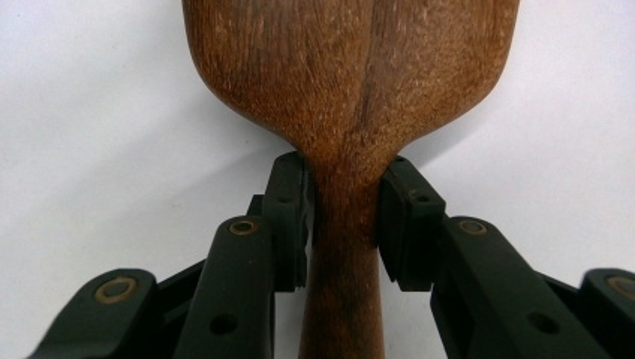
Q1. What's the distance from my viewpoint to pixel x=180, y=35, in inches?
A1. Approximately 4.2 in

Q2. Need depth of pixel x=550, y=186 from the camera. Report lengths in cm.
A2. Approximately 11.7 cm

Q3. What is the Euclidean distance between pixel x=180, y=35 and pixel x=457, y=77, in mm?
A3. Approximately 88 mm

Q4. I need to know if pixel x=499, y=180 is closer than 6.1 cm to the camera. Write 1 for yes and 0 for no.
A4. 0

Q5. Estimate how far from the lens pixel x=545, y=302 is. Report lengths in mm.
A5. Approximately 50 mm

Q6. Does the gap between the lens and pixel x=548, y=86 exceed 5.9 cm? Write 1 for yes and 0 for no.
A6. 1

